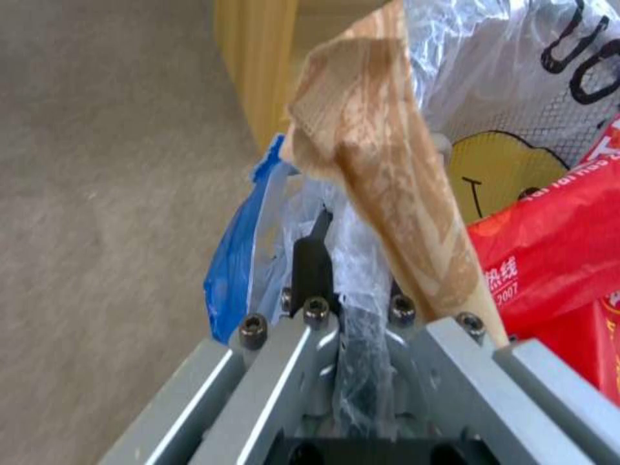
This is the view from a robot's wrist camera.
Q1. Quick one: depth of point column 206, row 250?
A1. Point column 206, row 250 appears at a camera distance of 55.0 cm.

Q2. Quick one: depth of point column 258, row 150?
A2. Point column 258, row 150 appears at a camera distance of 68.7 cm.

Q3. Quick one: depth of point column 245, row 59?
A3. Point column 245, row 59 appears at a camera distance of 68.1 cm.

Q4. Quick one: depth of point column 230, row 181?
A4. Point column 230, row 181 appears at a camera distance of 63.3 cm.

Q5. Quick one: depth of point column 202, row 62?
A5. Point column 202, row 62 appears at a camera distance of 78.2 cm.

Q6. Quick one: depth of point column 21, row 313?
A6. Point column 21, row 313 appears at a camera distance of 43.7 cm.

